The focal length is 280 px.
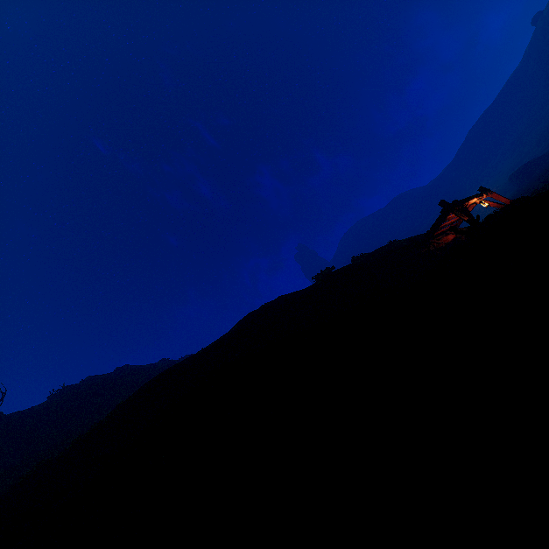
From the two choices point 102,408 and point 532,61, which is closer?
point 102,408

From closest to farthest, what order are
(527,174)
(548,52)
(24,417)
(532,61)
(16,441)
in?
(16,441), (24,417), (527,174), (548,52), (532,61)

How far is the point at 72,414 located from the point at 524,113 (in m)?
118

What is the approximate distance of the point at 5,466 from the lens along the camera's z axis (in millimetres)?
20566

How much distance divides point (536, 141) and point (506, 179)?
29.6ft

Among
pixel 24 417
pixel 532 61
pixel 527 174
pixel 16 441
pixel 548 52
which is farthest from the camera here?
pixel 532 61

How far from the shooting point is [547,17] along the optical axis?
2598 inches

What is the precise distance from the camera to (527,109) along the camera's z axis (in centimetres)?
7712

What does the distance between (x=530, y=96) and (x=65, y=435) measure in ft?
391

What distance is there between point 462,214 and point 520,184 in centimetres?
5334

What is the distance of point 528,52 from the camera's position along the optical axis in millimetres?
77142

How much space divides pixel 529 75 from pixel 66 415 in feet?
403

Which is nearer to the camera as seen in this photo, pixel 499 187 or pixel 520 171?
pixel 520 171

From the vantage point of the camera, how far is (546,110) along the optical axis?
214ft

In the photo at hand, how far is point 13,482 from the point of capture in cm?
1323

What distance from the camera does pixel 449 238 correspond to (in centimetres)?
1460

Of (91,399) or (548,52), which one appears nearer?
(91,399)

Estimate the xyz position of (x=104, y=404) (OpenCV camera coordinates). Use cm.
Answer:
(-1580, 1214, 2599)

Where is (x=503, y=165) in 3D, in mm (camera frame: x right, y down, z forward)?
(61033, -28863, 74804)

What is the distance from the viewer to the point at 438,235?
46.7 ft

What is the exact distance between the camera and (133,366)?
112ft

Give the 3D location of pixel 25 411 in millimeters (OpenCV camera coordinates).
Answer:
(-23256, 12865, 26100)

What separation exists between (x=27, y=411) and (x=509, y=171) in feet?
309
